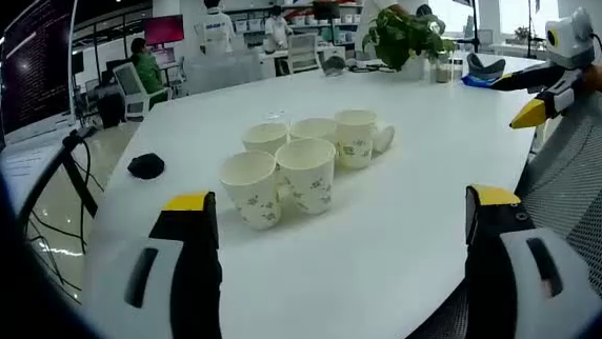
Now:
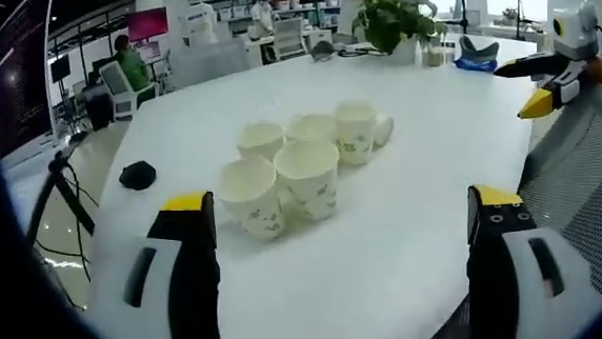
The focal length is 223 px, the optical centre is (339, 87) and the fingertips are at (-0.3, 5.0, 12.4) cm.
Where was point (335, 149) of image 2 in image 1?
[332, 148]
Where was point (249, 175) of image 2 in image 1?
[252, 166]
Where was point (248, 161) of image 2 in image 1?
[251, 153]
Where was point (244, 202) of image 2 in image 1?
[243, 186]
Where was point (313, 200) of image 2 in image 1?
[308, 193]
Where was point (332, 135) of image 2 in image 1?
[332, 136]
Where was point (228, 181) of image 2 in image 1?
[231, 168]
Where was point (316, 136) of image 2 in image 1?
[316, 136]
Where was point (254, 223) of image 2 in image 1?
[252, 210]
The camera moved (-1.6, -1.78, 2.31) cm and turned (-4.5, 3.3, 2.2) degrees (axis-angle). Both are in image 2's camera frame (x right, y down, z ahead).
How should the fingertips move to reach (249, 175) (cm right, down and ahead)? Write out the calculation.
Match in image 1: (252, 166)
Lens distortion: significant, but it mostly cancels in the depth
Without the rotation = (252, 166) rotated by (4.5, -3.3, -2.2) degrees = (242, 152)
Disparity in y = 152 − 175 = -23 px
Pixels from centre = 152 − 87 = 65 px
Depth = (focal length × move down − pixels from centre × move ahead) / disparity = (223 × (-1.78) − 65 × 2.31) / (-23) = (-396.94 − 150.15) / (-23) = -547.09 / (-23) = 23.8 cm
Right of the camera ≈ -10.8 cm
Down from the camera ≈ 10.6 cm
From the fingertips = (right, down, depth) − fingertips = (-10.8, 10.6, 23.8) − (-0.3, 5.0, 12.4) = (-10.5, 5.6, 11.4) cm
Between the fingers? no
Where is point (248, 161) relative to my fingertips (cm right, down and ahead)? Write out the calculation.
Match in image 1: (251, 153)
Lens distortion: significant, but it mostly cancels in the depth
Without the rotation = (251, 153) rotated by (4.5, -3.3, -2.2) degrees = (240, 139)
Disparity in y = 139 − 161 = -22 px
Pixels from centre = 139 − 87 = 52 px
Depth = (focal length × move down − pixels from centre × move ahead) / disparity = (223 × (-1.78) − 52 × 2.31) / (-22) = (-396.94 − 120.12) / (-22) = -517.06 / (-22) = 23.5 cm
Right of the camera ≈ -10.6 cm
Down from the camera ≈ 8.7 cm
From the fingertips = (right, down, depth) − fingertips = (-10.6, 8.7, 23.5) − (-0.3, 5.0, 12.4) = (-10.3, 3.7, 11.1) cm
Between the fingers? no
